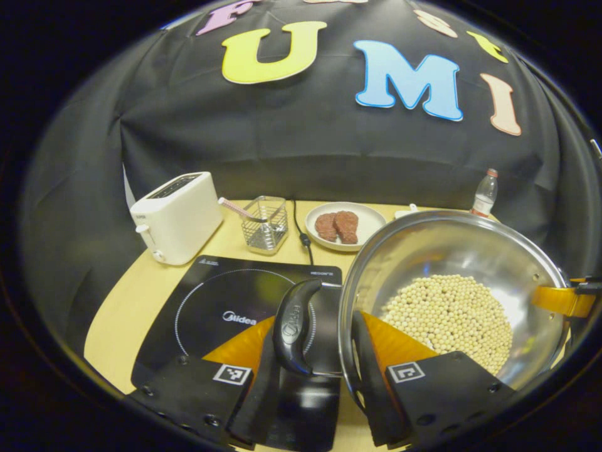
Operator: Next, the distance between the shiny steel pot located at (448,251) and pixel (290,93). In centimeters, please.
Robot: 59.1 centimeters
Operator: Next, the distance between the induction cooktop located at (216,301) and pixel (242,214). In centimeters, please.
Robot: 21.0 centimeters
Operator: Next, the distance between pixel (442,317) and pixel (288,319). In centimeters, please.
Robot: 19.2 centimeters
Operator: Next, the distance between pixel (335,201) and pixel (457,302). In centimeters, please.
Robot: 53.1 centimeters
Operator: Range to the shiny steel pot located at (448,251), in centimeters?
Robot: 22.0 centimeters
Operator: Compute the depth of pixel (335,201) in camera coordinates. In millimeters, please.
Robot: 663 millimeters
